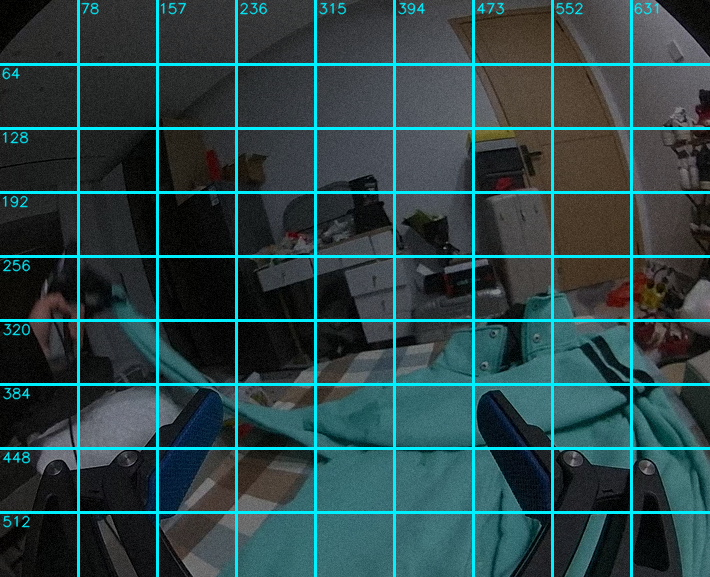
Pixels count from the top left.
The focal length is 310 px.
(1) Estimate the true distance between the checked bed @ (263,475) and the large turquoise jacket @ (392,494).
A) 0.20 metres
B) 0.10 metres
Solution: A
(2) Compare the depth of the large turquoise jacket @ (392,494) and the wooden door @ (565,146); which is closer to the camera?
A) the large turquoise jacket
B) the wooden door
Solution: A
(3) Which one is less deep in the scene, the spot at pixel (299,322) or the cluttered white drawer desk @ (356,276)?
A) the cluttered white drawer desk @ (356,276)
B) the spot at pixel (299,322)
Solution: A
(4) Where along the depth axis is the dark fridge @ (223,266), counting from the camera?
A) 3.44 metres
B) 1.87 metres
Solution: B
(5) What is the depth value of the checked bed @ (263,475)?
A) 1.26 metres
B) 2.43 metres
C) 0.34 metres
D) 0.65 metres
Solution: C
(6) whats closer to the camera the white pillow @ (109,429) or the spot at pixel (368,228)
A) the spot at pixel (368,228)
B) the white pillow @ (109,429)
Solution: B
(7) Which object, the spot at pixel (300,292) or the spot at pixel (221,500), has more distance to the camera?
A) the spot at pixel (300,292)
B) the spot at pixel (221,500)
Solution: A
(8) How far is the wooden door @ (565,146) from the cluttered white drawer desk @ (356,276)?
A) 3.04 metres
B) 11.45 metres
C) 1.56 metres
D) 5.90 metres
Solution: C
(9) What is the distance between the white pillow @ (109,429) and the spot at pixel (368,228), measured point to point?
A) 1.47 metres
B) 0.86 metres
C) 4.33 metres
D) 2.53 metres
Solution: A
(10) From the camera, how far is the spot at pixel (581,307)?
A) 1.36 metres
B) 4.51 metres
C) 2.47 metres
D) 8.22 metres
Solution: A
